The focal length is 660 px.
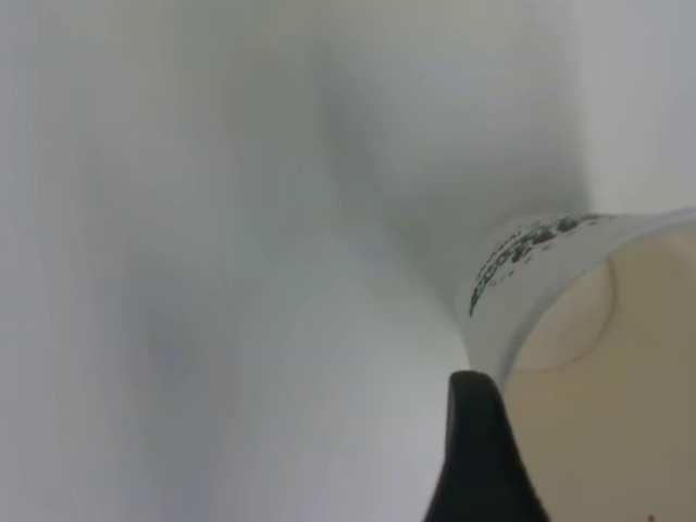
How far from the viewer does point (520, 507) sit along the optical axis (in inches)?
3.33

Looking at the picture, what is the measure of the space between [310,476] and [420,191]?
123 mm

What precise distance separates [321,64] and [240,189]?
54 millimetres

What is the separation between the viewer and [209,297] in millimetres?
256

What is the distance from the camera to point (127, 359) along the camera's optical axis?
259mm

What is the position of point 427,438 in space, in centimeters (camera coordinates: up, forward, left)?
(-6.9, 27.1, -2.9)

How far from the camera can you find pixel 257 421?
0.266 meters

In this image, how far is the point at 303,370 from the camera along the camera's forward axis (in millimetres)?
263

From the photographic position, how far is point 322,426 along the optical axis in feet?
0.877

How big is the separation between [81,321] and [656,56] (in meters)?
0.236

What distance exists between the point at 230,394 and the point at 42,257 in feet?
0.285

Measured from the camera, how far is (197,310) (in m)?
0.256

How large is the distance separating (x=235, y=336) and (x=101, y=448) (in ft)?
0.228

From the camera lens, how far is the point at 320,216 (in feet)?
0.826

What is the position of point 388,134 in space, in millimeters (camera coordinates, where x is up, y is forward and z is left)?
(50, 247, -12)

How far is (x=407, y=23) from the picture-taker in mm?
241

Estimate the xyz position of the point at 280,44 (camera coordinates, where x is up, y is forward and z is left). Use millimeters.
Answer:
(81, 240, 27)

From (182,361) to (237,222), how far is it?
0.194ft
